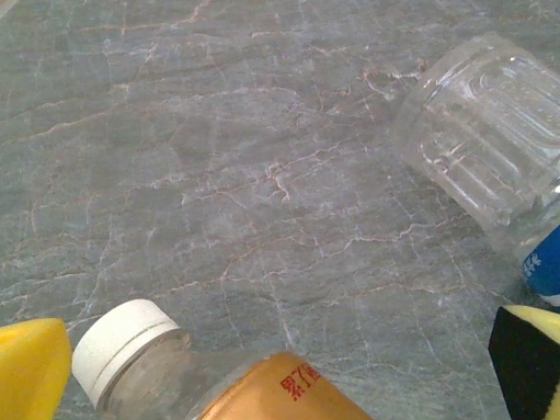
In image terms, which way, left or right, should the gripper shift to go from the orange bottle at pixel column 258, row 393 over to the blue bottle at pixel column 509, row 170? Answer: right
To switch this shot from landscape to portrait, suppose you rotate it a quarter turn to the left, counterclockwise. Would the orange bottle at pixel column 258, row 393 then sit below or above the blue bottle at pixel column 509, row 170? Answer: below
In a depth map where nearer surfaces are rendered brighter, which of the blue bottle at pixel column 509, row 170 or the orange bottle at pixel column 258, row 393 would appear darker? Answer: the blue bottle
